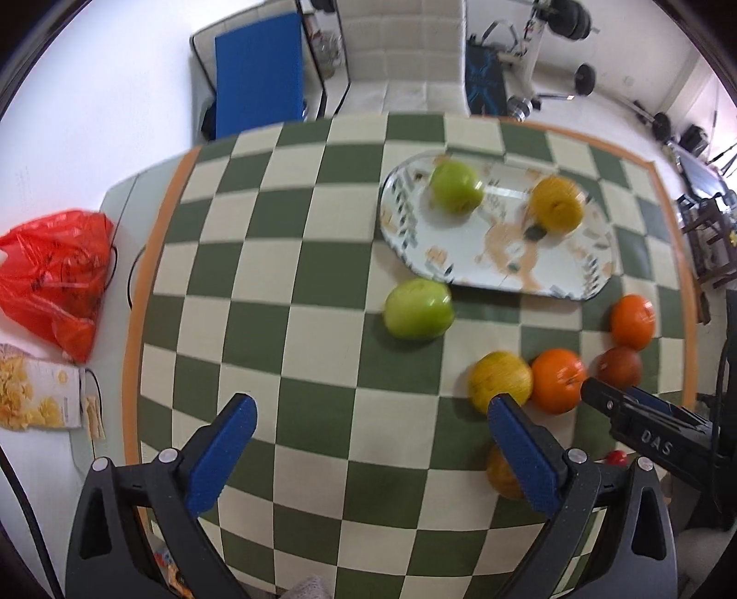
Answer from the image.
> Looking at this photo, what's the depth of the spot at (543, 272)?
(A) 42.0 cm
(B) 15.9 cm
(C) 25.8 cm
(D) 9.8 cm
C
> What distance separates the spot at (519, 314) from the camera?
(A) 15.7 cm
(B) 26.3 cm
B
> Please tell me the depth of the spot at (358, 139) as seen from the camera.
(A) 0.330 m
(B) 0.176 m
A
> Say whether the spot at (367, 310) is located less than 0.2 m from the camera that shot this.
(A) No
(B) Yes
A
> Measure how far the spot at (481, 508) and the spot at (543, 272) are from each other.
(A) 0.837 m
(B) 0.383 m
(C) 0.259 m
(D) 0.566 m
C
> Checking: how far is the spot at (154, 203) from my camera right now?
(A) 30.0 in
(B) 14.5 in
B
